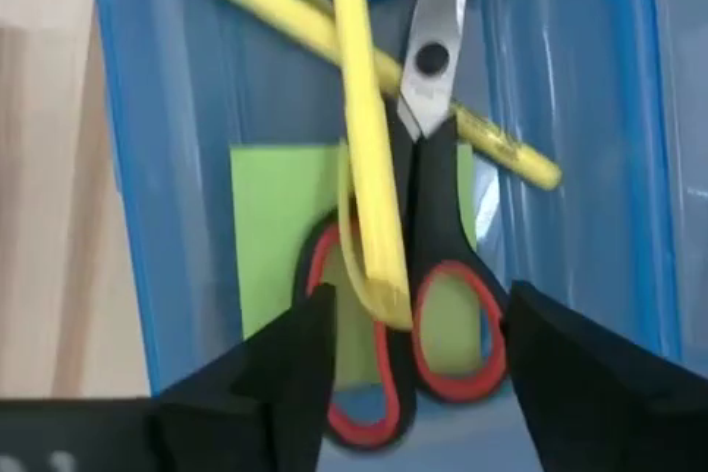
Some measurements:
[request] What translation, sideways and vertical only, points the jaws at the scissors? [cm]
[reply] To center the scissors on the tool axis, the gripper moves 0.2 centimetres to the right and 3.7 centimetres up.
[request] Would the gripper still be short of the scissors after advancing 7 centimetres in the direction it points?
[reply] No
